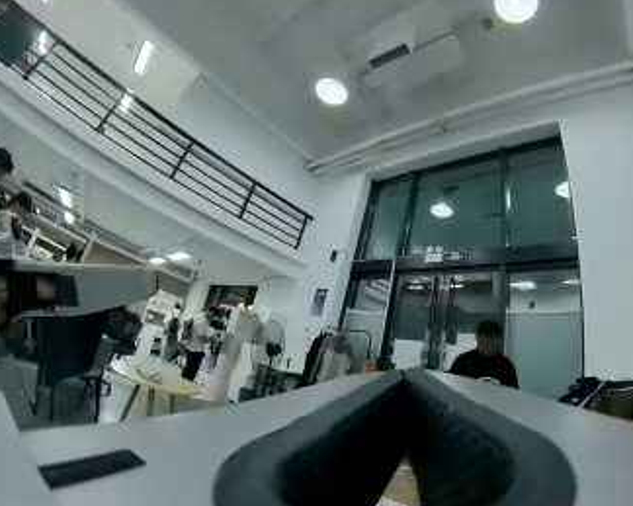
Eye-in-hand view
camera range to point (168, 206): 13.1 ft.
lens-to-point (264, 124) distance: 16.4 ft.
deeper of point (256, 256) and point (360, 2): Point (256, 256).
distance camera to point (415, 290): 12.6 ft.
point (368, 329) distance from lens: 13.2 ft.
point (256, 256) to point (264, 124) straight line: 7.5 ft.
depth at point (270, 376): 13.2 ft.
